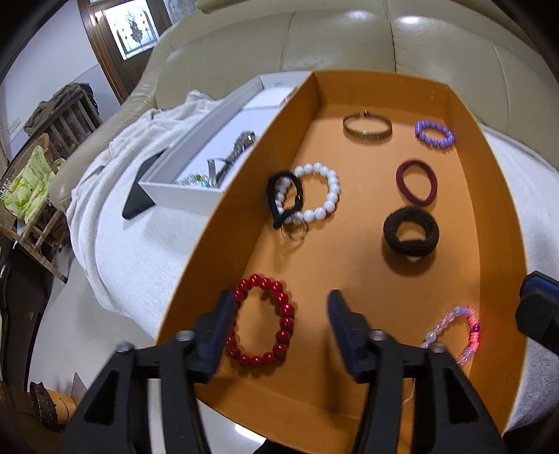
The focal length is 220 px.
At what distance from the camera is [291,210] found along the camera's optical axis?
171 millimetres

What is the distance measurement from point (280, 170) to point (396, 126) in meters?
0.168

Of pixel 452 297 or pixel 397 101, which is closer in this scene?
pixel 452 297

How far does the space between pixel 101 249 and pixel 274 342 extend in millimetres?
314

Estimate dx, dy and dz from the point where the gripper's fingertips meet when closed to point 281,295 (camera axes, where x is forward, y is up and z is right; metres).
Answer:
(0.015, -0.004, 0.001)

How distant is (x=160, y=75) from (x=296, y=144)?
0.682m

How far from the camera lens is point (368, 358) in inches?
2.69

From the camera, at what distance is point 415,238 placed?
0.466 feet

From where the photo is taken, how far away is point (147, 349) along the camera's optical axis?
0.069 meters

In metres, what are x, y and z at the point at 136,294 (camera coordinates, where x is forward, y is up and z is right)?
(0.203, -0.063, -0.166)

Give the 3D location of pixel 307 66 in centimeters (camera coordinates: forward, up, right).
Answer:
(33.1, 35.4, 5.7)

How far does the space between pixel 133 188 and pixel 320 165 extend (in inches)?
11.10

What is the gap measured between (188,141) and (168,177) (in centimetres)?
6.0

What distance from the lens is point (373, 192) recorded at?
173mm

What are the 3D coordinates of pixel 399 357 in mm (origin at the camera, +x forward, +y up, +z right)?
(62, -43, 44)

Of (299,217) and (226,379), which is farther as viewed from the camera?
(299,217)

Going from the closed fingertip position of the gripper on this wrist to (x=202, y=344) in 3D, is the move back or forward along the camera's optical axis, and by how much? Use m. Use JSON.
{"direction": "back", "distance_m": 0.058}

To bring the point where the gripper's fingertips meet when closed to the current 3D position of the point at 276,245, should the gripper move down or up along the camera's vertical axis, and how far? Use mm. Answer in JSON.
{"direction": "up", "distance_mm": 30}

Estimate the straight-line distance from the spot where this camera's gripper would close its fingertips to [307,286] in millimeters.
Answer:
28

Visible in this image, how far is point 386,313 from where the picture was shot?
0.408 ft

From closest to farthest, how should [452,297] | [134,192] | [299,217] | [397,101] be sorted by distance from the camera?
[452,297] → [299,217] → [397,101] → [134,192]

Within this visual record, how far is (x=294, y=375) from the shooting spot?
12.1 centimetres

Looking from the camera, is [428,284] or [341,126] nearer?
[428,284]

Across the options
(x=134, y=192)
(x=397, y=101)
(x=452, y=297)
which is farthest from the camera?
(x=134, y=192)

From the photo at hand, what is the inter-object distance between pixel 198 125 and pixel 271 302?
26.5 centimetres

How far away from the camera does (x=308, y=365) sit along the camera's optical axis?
0.399ft

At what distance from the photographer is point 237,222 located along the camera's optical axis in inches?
5.99
